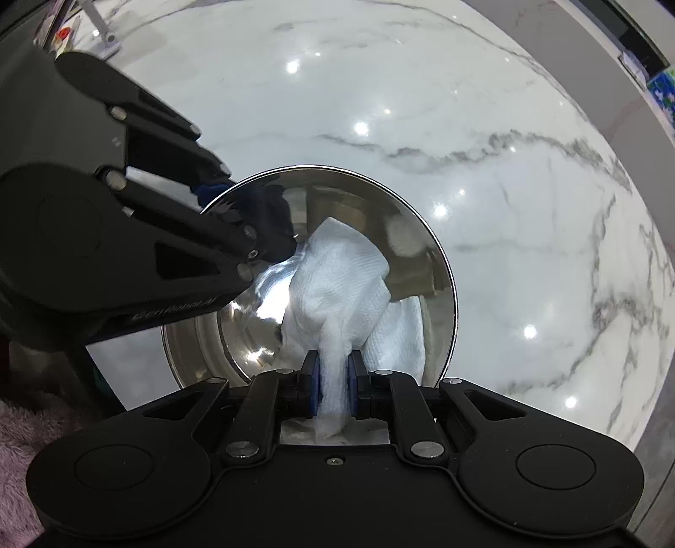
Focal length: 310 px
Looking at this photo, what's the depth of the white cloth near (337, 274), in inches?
5.9 in
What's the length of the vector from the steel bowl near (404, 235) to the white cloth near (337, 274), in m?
0.037 m
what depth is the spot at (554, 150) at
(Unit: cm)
26.3 cm
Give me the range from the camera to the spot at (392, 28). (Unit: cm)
26.2 cm
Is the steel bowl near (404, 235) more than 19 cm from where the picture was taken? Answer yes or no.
No
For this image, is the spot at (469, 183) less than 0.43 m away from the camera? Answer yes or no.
Yes
